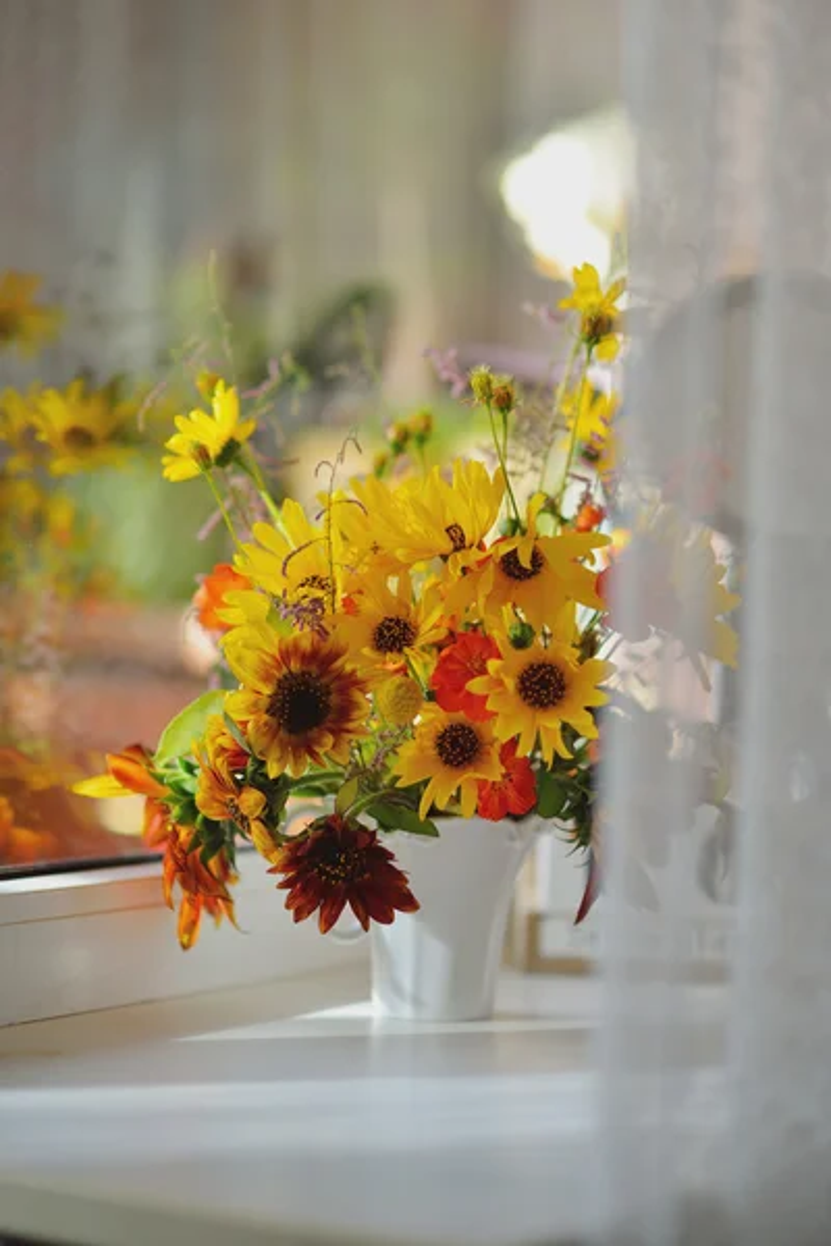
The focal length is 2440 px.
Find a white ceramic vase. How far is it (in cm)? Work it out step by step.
Pixel: (449, 921)
Opposite edges: (414, 1020), (485, 821)
Apparent size = sqrt((485 - 414)**2 + (1020 - 821)**2) = 211 px
Physical size ~ 11.3 cm
Depth = focal length * physical size / apparent size = 2440 * 11.3 / 211 = 130.7 cm
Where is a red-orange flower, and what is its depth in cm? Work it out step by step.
Pixel: (341, 875)
Opposite edges: (277, 852), (418, 904)
Apparent size = sqrt((418 - 277)**2 + (904 - 852)**2) = 150 px
Physical size ~ 7.4 cm
Depth = focal length * physical size / apparent size = 2440 * 7.4 / 150 = 120.4 cm
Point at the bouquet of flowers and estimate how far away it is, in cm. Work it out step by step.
Pixel: (406, 638)
Opposite edges: (169, 900), (618, 283)
Apparent size = sqrt((618 - 169)**2 + (900 - 283)**2) = 763 px
Physical size ~ 38.1 cm
Depth = focal length * physical size / apparent size = 2440 * 38.1 / 763 = 121.8 cm
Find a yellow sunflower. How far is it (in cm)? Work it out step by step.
Pixel: (433, 513)
Opposite edges: (372, 524), (501, 501)
Apparent size = sqrt((501 - 372)**2 + (524 - 501)**2) = 131 px
Physical size ~ 6.5 cm
Depth = focal length * physical size / apparent size = 2440 * 6.5 / 131 = 121.1 cm
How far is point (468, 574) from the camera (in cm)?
120.6
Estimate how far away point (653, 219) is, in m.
0.987
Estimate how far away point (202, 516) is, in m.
1.563
